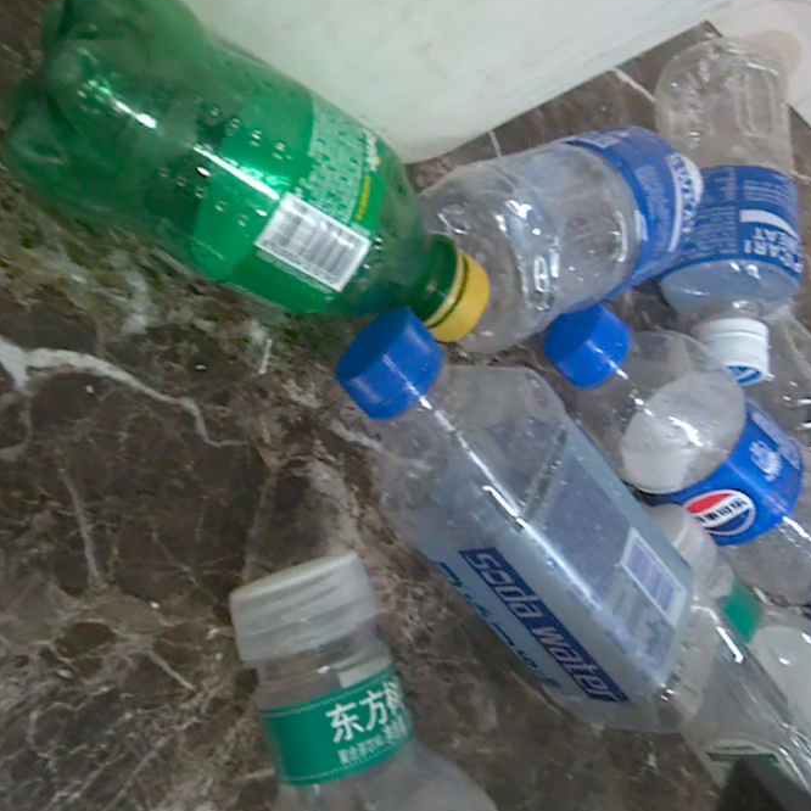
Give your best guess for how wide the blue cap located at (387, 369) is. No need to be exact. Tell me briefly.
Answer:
roughly 3cm
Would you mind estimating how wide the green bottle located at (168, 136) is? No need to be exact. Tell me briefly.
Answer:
Approximately 6cm.
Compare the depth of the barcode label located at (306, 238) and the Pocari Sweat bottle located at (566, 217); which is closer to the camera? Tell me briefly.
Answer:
Looks like the barcode label.
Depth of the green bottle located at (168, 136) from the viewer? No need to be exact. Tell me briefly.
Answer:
I'd estimate 21cm.
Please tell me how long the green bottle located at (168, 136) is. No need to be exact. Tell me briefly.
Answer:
Best guess, 16cm.
